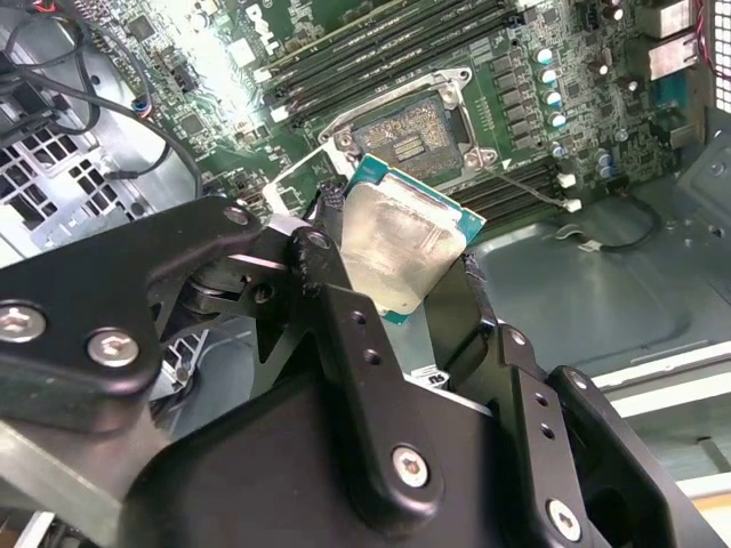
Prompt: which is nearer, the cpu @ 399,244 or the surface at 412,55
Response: cpu @ 399,244

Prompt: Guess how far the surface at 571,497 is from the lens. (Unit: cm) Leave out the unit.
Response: 7.2

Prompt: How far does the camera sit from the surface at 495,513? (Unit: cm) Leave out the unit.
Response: 6.9

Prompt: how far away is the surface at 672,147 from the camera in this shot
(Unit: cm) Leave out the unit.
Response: 27.0

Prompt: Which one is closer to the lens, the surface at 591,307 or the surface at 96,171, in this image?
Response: surface at 591,307

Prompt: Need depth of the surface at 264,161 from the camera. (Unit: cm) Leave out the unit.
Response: 30.6

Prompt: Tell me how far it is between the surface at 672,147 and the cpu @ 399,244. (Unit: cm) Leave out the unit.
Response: 22.5

